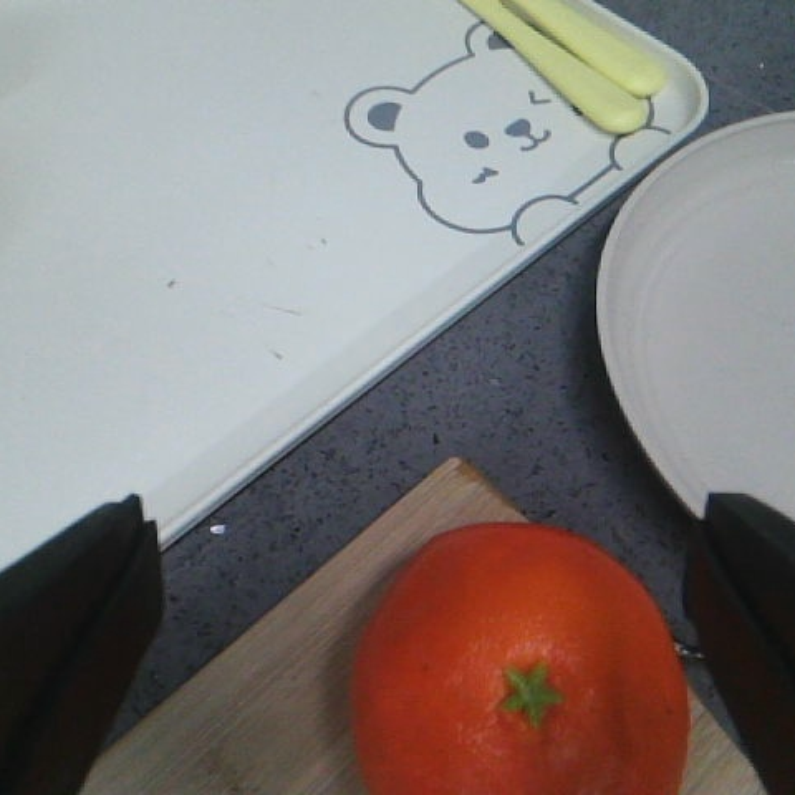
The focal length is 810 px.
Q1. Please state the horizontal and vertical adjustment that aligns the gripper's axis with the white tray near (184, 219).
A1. left 8.4 cm, then up 1.6 cm

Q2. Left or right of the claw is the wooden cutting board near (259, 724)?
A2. left

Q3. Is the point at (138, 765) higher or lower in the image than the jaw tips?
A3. lower

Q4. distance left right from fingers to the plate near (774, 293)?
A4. right 12.7 cm

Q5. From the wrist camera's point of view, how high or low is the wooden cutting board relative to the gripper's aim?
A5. down 8.0 cm

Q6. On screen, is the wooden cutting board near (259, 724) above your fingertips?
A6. no

